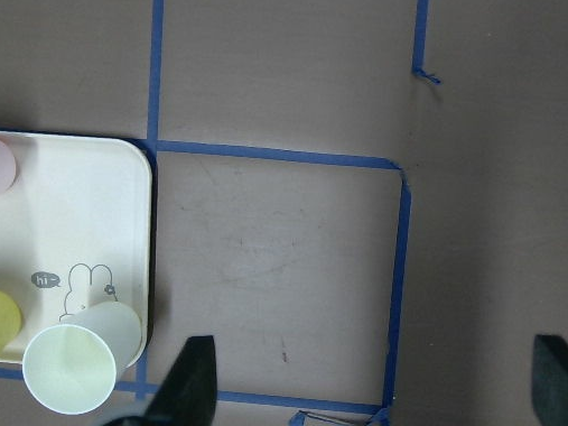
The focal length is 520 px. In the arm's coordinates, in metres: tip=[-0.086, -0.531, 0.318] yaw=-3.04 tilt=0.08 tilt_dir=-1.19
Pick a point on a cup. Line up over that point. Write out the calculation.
Cup: pixel (75, 359)
Going straight down, the gripper lands at: (363, 207)
Error right in the image ≈ -0.268 m
Error up in the image ≈ -0.134 m
Image right, in the arm's axes = (cos(yaw), sin(yaw)) = (cos(-3.04), sin(-3.04)) = (-0.995, -0.101)
Image up, in the arm's axes = (-sin(yaw), cos(yaw)) = (0.101, -0.995)
Move = error right · image right + error up · image up = -0.268 · (-0.995, -0.101) + (-0.134) · (0.101, -0.995) = (0.253, 0.160) m
Target = tip + move = (-0.086, -0.531) + (0.253, 0.160) = (0.167, -0.371) m
Length of the move = √(0.253² + 0.160²) = 0.299 m
Lined up before the move (within 0.02 m)? 0.299 ≥ 0.02, so no
